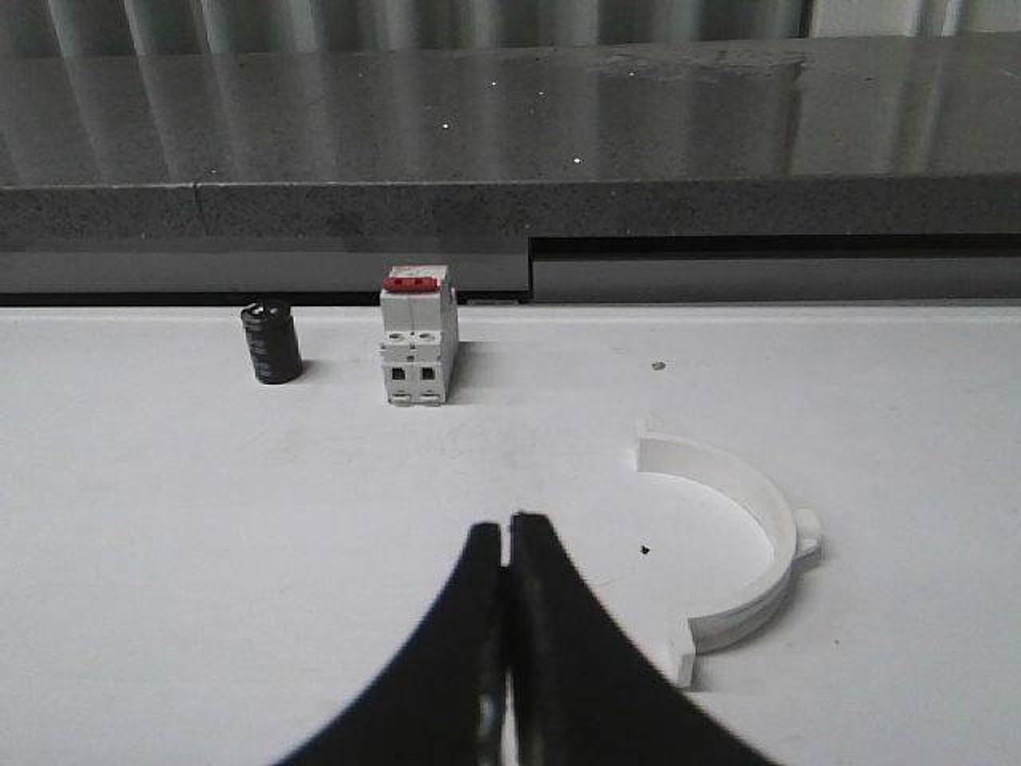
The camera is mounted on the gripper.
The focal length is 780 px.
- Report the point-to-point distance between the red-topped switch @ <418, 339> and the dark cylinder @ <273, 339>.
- Looks like 0.097 m.
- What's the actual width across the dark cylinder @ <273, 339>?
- The dark cylinder @ <273, 339>: about 0.029 m.
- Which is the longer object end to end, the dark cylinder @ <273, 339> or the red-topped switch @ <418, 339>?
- Larger one: the red-topped switch.
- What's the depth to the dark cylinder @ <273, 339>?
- Estimated at 0.482 m.
